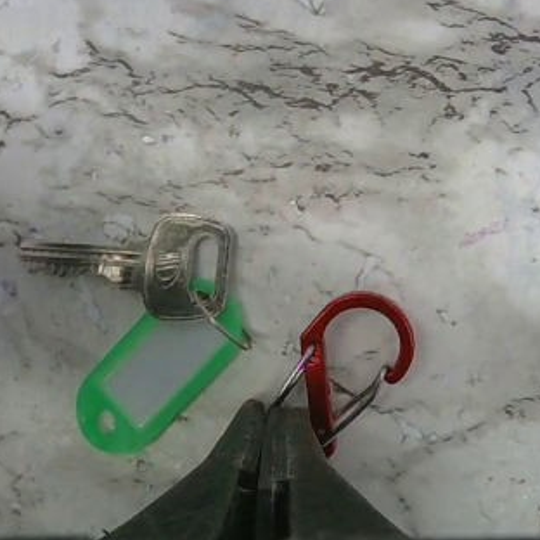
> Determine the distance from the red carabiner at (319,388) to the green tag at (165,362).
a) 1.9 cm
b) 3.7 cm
b
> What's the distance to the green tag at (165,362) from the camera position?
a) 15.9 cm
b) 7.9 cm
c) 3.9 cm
a
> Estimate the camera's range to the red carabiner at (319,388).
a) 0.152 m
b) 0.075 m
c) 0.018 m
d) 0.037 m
a
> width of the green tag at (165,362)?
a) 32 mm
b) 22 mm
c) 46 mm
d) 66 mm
b
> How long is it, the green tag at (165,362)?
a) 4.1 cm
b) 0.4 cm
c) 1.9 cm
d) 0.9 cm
a
